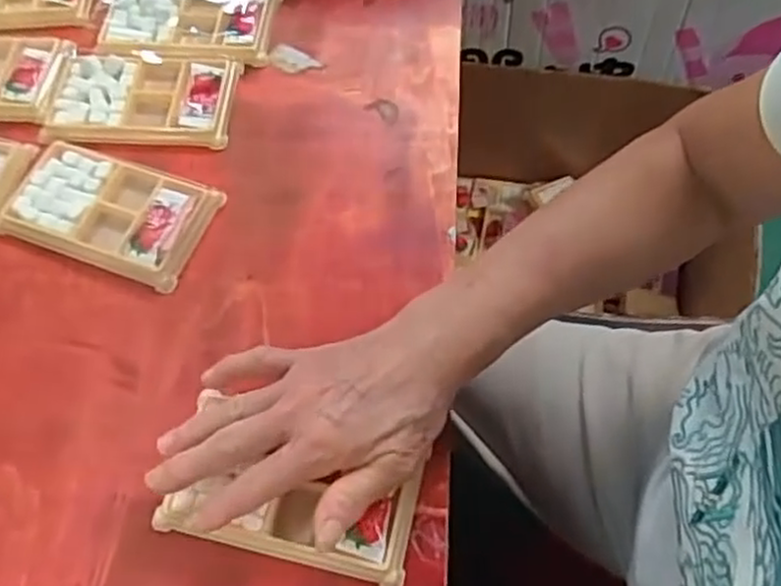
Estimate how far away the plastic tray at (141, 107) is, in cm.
55.6
